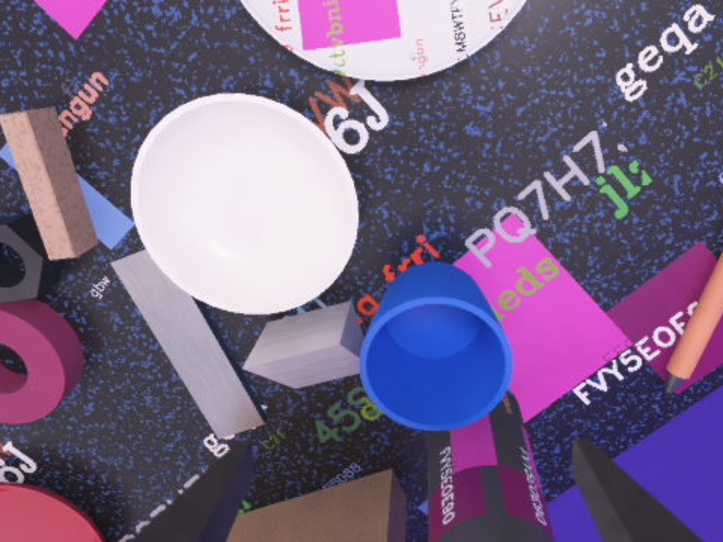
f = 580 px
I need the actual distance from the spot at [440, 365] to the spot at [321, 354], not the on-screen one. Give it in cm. 6.7
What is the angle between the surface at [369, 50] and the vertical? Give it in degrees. 64
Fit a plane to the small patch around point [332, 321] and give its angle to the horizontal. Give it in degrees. 90
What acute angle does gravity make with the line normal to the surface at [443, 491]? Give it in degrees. 90
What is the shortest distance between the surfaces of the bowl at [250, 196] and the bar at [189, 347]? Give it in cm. 1.2
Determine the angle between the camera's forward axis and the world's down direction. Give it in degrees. 22
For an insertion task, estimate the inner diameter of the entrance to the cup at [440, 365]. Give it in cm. 6.2
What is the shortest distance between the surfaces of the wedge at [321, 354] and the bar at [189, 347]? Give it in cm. 2.4
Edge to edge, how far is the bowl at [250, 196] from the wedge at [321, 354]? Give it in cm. 1.3
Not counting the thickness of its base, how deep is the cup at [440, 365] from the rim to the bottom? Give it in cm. 5.2
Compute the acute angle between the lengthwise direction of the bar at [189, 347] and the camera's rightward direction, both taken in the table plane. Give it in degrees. 67
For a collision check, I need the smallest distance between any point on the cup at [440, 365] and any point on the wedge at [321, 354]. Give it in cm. 0.9
